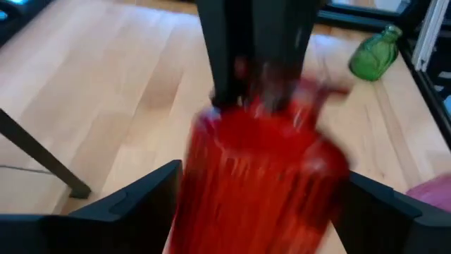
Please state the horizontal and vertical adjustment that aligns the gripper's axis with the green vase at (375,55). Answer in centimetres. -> 23.9 centimetres right and 4.2 centimetres up
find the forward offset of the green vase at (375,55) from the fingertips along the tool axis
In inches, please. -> 12.1 inches
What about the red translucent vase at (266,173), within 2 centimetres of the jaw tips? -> no
